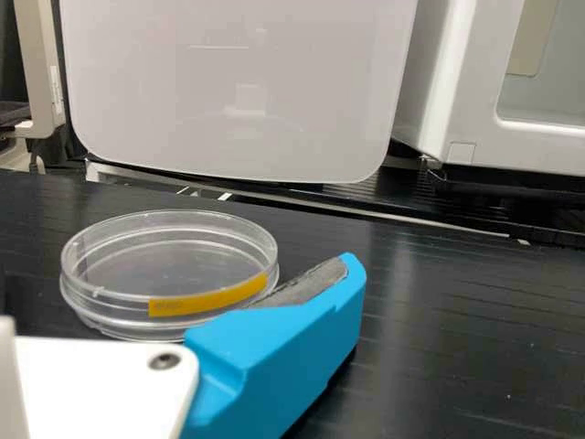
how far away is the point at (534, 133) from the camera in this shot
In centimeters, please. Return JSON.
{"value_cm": 32.2}
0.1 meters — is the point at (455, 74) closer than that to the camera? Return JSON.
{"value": false}
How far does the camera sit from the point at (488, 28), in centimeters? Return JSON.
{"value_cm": 29.7}
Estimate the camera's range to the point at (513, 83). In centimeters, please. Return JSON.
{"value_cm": 54.3}
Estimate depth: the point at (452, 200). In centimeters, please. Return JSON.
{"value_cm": 36.5}
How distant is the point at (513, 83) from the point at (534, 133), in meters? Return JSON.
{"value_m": 0.267}
